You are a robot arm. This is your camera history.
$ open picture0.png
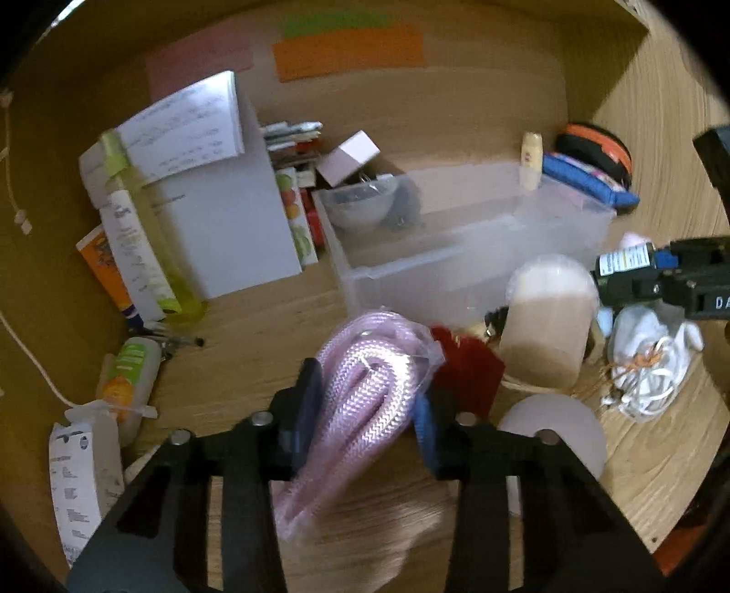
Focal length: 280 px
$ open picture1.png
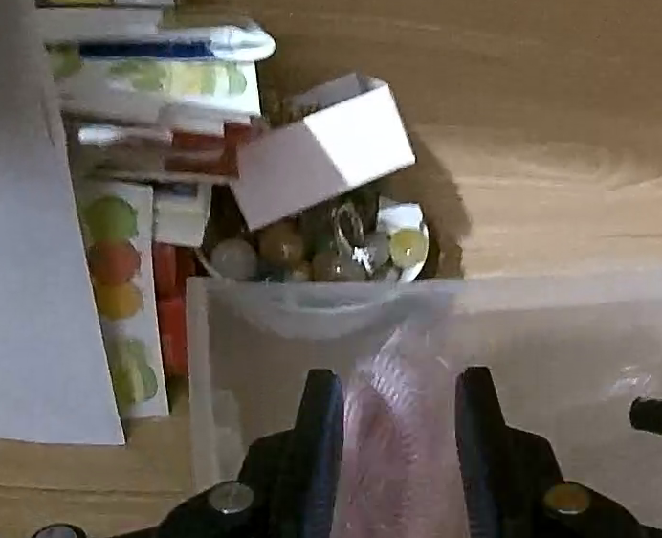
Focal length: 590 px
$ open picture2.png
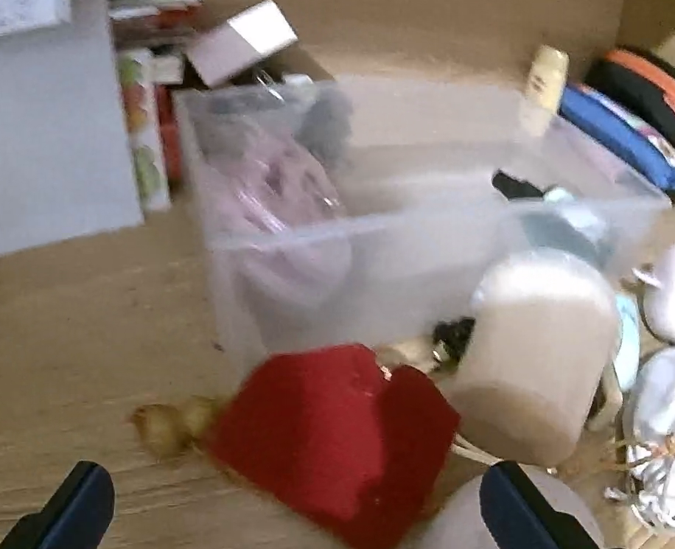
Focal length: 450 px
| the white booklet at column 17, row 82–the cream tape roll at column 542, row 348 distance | 280 mm |
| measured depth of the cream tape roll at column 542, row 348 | 141 mm |
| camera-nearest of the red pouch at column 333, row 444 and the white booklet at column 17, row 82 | the red pouch |
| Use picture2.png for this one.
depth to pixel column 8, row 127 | 200 mm |
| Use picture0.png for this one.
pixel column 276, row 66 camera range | 256 mm |
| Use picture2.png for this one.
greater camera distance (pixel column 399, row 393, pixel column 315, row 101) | pixel column 315, row 101 |
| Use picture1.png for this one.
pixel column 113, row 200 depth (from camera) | 178 mm |
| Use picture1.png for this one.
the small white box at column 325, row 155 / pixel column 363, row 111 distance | 22 mm |
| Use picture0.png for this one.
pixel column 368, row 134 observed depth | 343 mm |
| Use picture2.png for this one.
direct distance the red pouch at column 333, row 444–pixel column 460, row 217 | 92 mm |
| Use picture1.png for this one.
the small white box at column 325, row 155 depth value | 222 mm |
